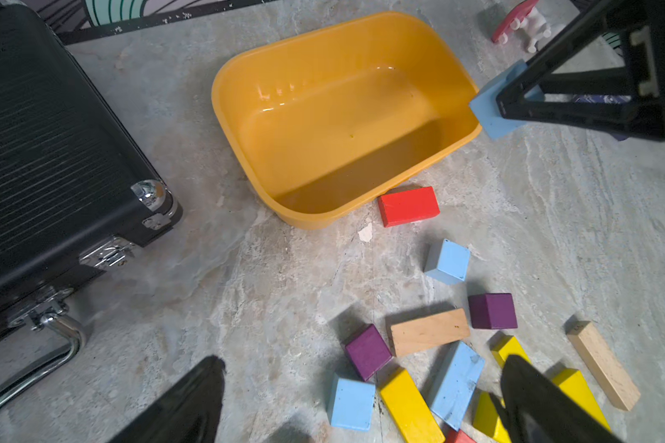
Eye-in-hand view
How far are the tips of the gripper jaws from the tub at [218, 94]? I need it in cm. 23.1 centimetres
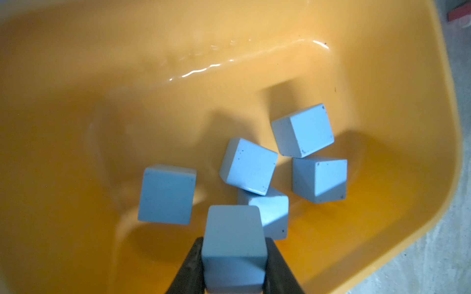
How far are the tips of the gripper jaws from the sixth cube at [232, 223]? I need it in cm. 2.4 centimetres
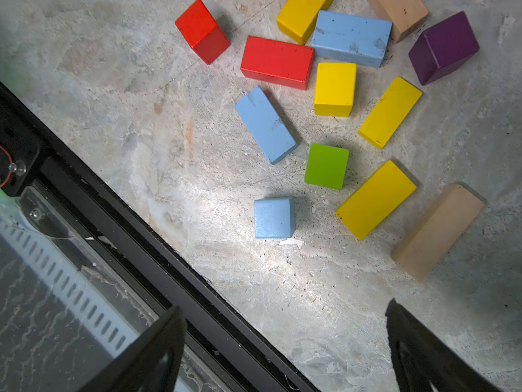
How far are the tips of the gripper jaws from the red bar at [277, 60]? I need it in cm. 18.5 centimetres
